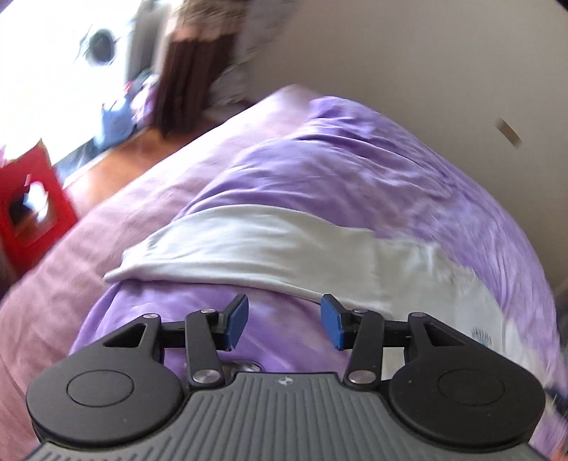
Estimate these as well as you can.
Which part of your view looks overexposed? The top left corner
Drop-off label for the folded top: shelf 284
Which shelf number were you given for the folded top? Shelf 284
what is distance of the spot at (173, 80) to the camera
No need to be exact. 116 centimetres.
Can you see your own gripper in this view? Yes, its dark jaws are at the bottom of the view.
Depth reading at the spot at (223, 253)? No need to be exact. 29 centimetres.
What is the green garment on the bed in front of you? The garment is white, not green.
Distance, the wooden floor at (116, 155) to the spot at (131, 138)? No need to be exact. 18 centimetres.
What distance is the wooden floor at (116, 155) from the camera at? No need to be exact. 121 centimetres.
